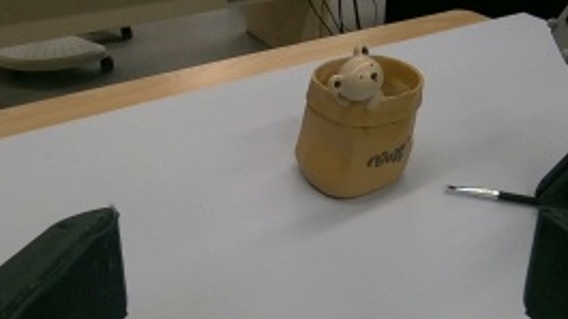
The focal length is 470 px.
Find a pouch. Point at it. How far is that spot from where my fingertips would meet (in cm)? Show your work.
Where the fingertips would meet: pixel (317, 232), depth ≈ 11.4 cm
Pouch: pixel (359, 127), depth ≈ 29.6 cm
Forward = object depth - fingertip depth = 29.6 - 11.4 = 18.2 cm
Right of the fingertips ≈ 4.2 cm
Down from the fingertips ≈ -5.5 cm
Distance = sqrt(forward^2 + right^2 + down^2) = sqrt(18.2^2 + 4.2^2 + (-5.5)^2) = 19.5 cm
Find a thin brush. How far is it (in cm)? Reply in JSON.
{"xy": [513, 198], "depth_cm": 33.2}
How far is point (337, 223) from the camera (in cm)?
31.5
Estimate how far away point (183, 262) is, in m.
0.286
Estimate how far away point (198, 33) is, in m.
2.210
